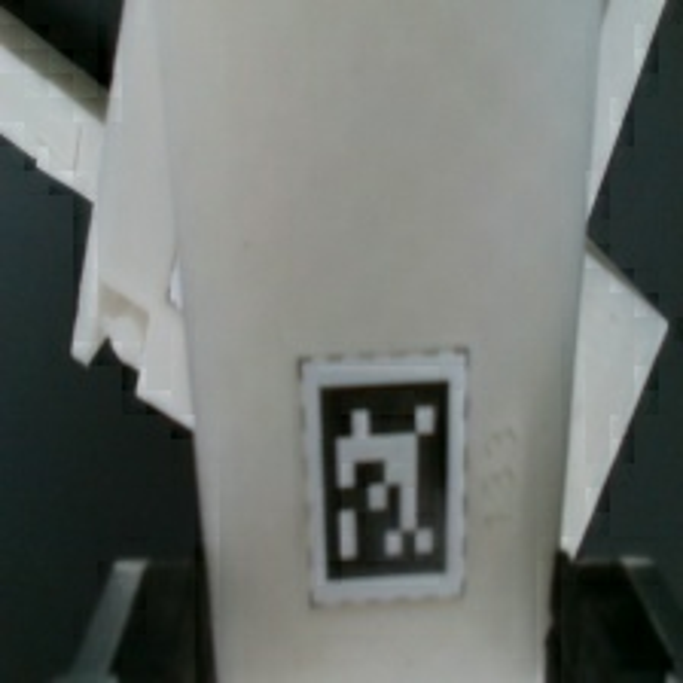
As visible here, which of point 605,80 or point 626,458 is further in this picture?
point 626,458

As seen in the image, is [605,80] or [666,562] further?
[666,562]

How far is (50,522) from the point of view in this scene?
260 millimetres

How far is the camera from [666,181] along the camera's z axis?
9.03 inches

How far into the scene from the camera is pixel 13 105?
19.5 centimetres

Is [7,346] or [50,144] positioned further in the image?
[7,346]

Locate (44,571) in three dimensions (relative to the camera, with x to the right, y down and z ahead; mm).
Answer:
(-166, 73, 266)

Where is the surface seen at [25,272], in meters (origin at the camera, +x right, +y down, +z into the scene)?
(-0.155, -0.017, 0.234)

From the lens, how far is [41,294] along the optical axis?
0.774 ft

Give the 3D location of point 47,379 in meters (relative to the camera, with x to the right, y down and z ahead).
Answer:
(-0.151, 0.012, 0.244)

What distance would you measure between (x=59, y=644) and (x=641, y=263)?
334 millimetres

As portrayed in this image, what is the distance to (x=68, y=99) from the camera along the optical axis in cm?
19.5

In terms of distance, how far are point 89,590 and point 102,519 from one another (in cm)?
2.7

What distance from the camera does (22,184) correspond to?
226mm

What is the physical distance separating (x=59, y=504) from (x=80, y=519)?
12 millimetres

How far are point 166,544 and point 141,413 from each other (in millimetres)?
44

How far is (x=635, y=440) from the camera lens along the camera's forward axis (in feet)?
0.84

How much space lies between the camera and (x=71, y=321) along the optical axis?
0.782 feet

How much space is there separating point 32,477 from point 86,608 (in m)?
0.05

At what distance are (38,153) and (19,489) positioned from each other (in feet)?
0.38

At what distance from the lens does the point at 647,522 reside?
264mm
